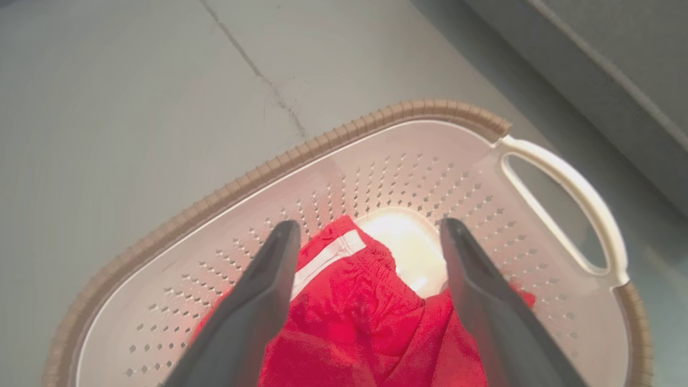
**Range to point <88, 337> (cm)? No need to be exact.**
21 cm

**Report the depth value at point <443, 21>. Report lengths in cm. No need to be exact.**
42 cm

**Estimate the distance between the camera and point <428, 157>. Report lengths in cm. No need to be exact.**
26 cm

**Measured from the camera, is point <237, 96> farther than point <606, 61>? Yes or no?**
Yes

